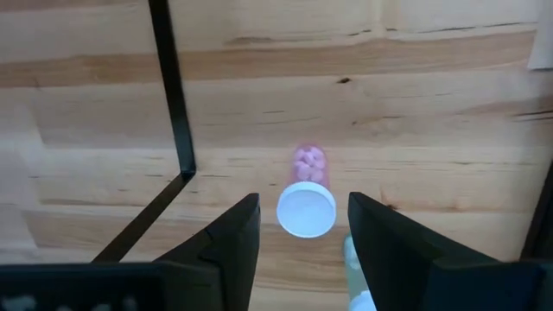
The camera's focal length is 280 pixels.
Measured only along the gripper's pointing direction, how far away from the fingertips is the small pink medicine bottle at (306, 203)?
0.5 inches
